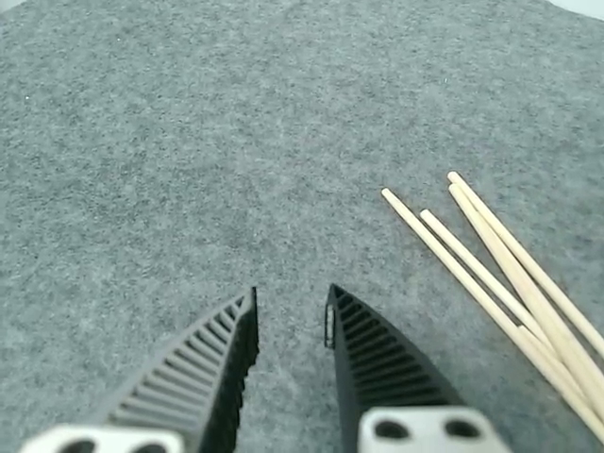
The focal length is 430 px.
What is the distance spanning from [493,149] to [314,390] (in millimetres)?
149

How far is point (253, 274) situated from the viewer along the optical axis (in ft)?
0.62

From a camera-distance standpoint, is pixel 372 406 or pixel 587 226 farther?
pixel 587 226

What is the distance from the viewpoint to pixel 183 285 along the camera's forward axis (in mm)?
186

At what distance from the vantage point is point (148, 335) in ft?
0.58

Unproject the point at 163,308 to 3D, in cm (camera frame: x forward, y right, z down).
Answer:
(18.2, -5.5, 3.6)

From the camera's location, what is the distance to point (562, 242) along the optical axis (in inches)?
7.76

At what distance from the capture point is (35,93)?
245mm

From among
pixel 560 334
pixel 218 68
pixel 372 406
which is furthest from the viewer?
pixel 218 68

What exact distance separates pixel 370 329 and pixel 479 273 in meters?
0.10

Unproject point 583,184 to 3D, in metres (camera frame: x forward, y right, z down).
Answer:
(0.211, 0.142, -0.019)

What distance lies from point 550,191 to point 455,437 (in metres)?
0.18

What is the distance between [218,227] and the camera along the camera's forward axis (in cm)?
20.0

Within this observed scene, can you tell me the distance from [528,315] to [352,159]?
0.347ft

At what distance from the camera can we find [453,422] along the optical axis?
7.4cm

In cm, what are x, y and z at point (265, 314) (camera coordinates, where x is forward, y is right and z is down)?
(18.2, -1.2, 3.9)

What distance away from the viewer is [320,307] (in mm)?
185

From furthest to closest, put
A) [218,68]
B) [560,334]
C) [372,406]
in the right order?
[218,68], [560,334], [372,406]

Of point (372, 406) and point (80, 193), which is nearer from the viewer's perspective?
point (372, 406)

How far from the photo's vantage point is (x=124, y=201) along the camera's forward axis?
0.674 feet

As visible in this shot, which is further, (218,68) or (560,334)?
(218,68)

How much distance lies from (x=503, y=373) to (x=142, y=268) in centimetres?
15.6

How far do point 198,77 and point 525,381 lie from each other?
0.22m
